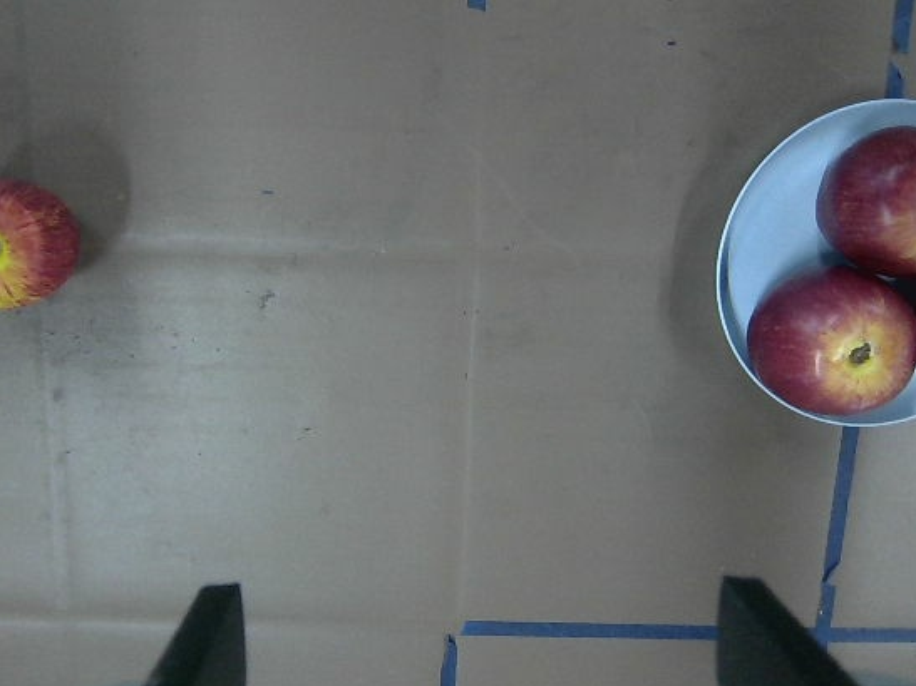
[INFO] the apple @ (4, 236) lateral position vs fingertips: 22.2 centimeters to the left
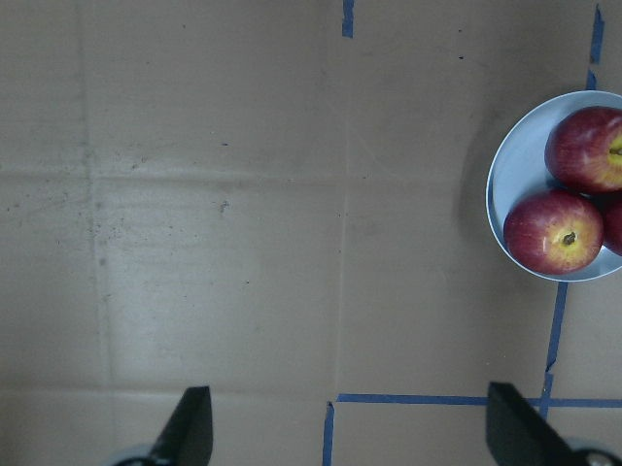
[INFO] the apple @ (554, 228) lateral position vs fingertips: 19.5 centimeters to the right
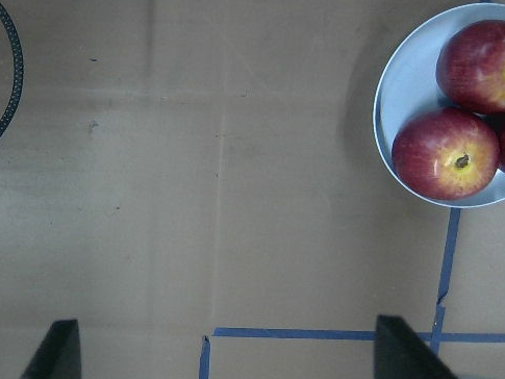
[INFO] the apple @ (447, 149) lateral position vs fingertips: 19.6 centimeters to the right
